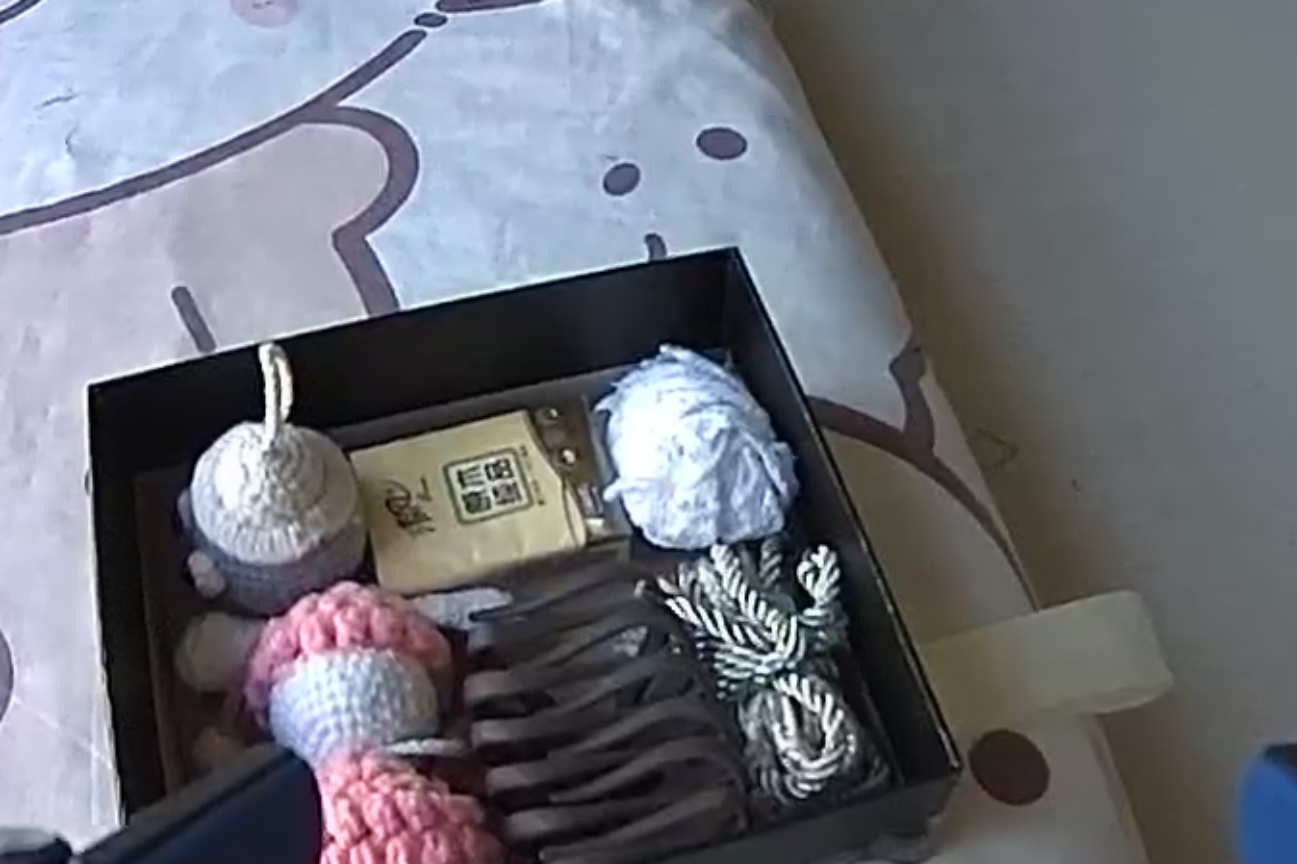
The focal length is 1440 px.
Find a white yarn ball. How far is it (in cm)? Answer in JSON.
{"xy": [697, 449], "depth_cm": 39.2}
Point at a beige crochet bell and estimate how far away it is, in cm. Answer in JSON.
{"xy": [274, 487], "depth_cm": 36.5}
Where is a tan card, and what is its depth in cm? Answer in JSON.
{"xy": [476, 507], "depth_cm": 41.0}
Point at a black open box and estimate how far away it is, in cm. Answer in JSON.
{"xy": [129, 593], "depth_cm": 37.1}
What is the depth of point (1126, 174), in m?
0.832
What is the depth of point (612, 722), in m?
0.355
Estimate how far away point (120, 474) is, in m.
0.394
